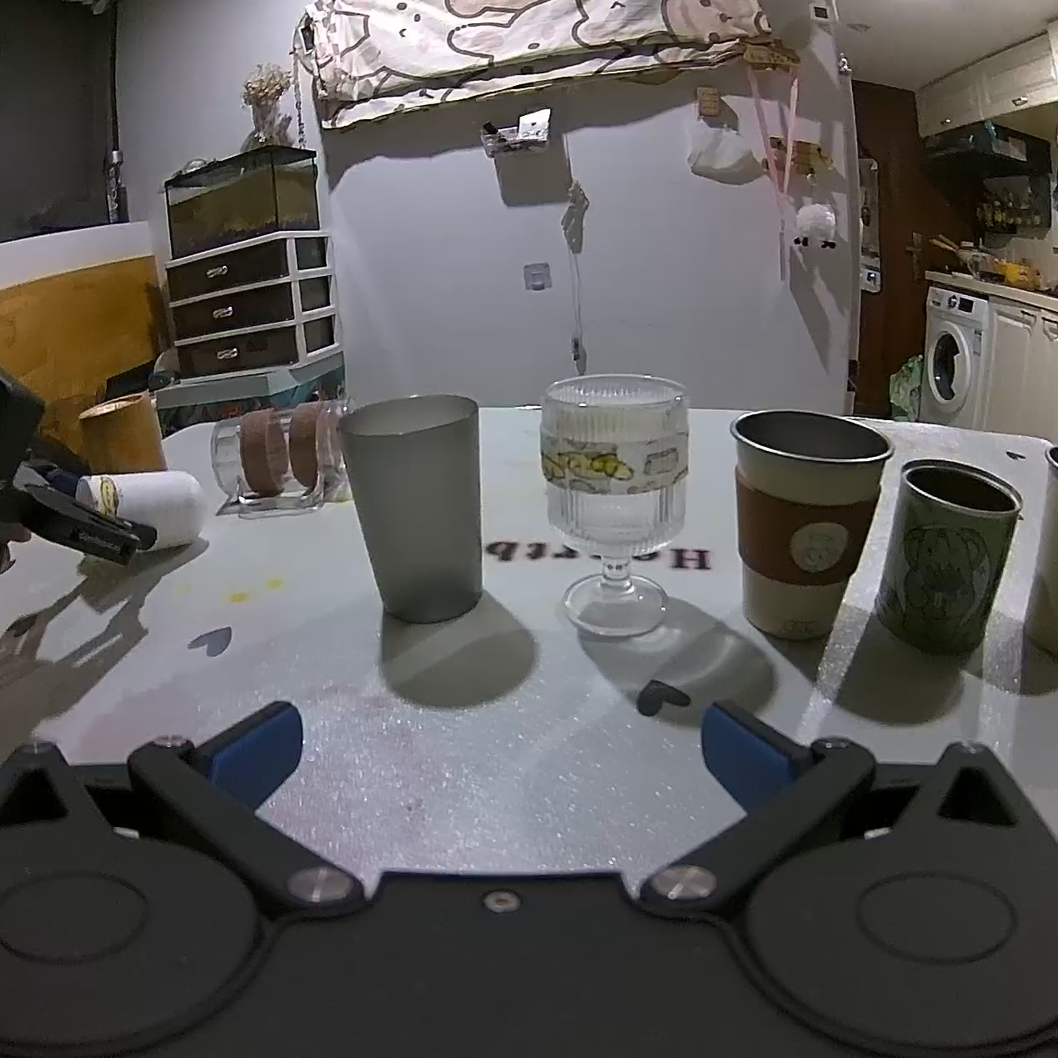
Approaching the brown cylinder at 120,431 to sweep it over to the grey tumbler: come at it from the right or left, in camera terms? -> Left
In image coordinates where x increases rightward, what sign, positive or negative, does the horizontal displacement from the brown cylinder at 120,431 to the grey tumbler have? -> Positive
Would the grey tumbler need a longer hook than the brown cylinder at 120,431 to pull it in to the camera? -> No
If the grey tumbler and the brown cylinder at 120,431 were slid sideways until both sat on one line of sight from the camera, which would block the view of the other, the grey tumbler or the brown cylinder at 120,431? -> The grey tumbler
